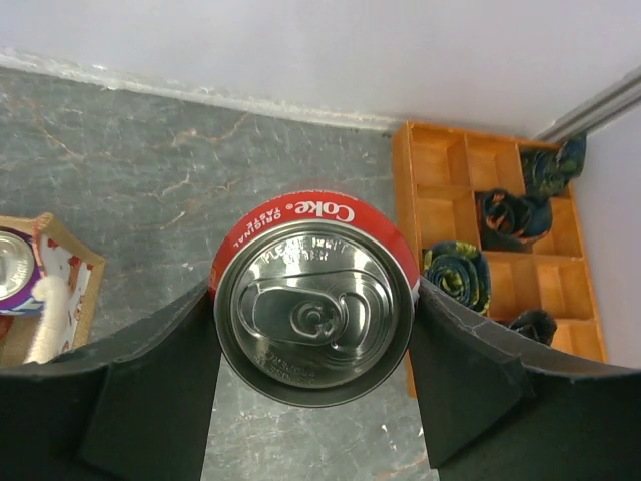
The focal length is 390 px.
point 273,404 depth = 420 millimetres.
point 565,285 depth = 546 millimetres.
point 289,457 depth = 411 millimetres.
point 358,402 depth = 444 millimetres.
